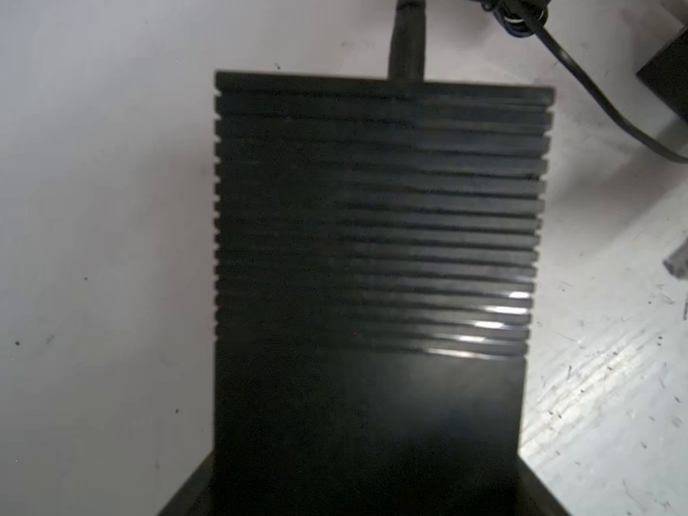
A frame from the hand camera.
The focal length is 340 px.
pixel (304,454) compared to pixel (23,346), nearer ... Pixel (304,454).
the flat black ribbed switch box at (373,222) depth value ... 7 centimeters.
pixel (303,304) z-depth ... 7 centimeters.
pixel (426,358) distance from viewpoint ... 7 centimeters.
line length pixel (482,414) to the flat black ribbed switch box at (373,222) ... 4 centimeters.
